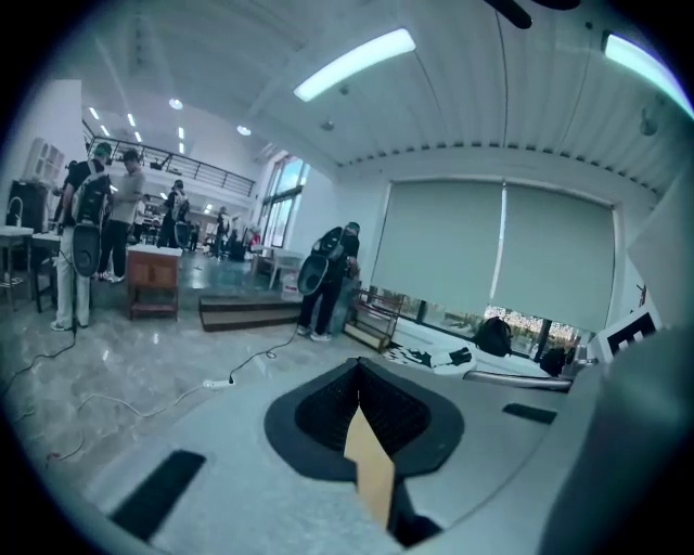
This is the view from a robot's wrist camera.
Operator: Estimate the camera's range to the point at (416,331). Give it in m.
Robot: Around 2.01 metres.
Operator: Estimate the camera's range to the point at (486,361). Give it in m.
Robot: Around 1.46 metres.
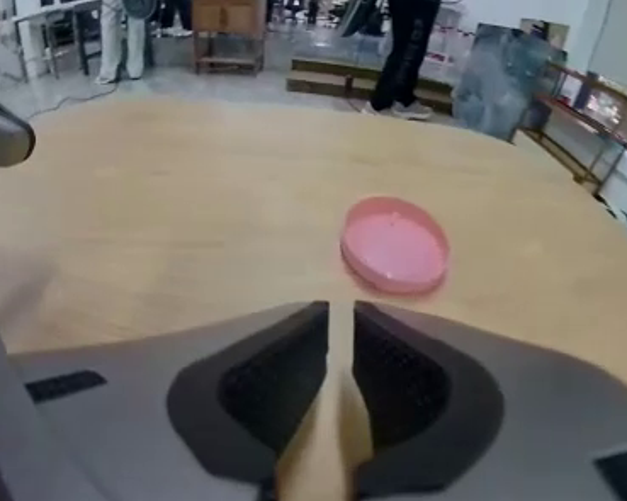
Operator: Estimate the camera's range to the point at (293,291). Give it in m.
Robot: Around 0.17 metres.
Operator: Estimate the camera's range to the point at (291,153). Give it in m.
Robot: Around 0.28 metres.
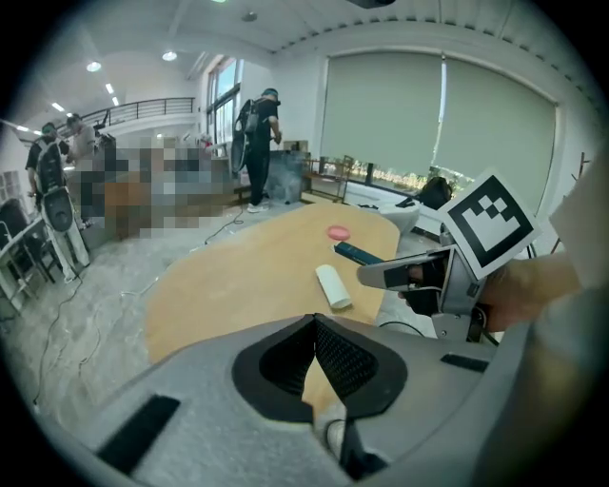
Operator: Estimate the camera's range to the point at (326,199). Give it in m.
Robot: Around 2.04 metres.
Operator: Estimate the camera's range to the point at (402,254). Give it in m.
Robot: Around 1.25 metres.
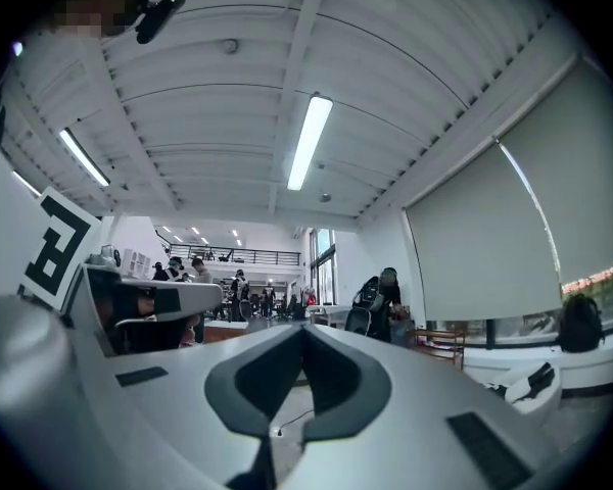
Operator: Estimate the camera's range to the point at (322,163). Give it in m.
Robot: Around 1.94 metres.
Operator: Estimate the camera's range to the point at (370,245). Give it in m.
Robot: Around 2.91 metres.
